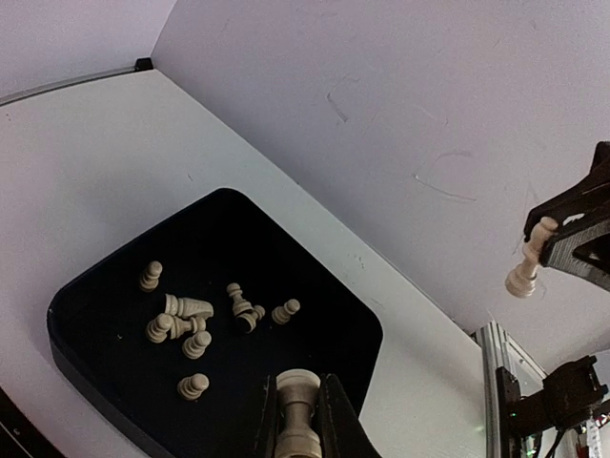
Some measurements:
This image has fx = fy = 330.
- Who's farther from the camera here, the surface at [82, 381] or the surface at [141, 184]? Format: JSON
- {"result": "surface at [141, 184]"}
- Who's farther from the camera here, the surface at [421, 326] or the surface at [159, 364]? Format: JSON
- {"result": "surface at [421, 326]"}
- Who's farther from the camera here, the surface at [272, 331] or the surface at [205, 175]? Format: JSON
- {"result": "surface at [205, 175]"}
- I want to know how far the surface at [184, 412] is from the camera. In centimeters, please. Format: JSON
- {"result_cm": 17.9}
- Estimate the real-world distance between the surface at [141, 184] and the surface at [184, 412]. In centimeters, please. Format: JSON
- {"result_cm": 20.5}
